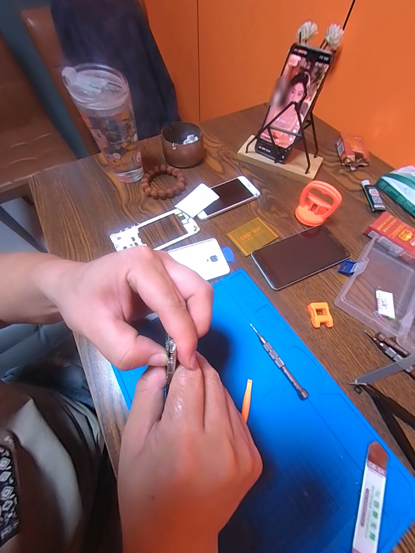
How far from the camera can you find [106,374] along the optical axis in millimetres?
271

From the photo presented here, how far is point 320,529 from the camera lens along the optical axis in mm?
207

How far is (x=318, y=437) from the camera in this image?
241 millimetres

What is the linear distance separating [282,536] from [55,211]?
553 mm

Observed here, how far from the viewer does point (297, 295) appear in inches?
12.72

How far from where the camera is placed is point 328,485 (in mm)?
222

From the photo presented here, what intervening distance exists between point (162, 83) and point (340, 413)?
120.5 cm

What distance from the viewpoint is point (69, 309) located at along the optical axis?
0.507 feet

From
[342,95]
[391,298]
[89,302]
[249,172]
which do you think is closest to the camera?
[89,302]

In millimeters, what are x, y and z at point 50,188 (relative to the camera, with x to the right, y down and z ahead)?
(-320, -178, 430)

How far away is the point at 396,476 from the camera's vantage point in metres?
0.226

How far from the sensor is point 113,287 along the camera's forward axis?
0.477 ft

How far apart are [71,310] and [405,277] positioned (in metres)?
0.458

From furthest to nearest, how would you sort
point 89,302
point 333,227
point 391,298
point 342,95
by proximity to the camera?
1. point 342,95
2. point 333,227
3. point 391,298
4. point 89,302

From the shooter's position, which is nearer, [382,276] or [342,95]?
[382,276]

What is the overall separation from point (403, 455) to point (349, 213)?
0.367m

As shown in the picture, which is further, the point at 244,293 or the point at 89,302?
the point at 244,293

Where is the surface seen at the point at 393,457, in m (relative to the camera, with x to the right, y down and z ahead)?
(0.205, 0.199, 0.234)

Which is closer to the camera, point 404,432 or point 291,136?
point 404,432

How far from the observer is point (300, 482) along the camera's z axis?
0.733 ft

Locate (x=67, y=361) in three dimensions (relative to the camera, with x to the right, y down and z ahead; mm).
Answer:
(-299, 182, 453)

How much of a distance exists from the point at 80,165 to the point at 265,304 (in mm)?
486

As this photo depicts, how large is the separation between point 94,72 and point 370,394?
595 millimetres
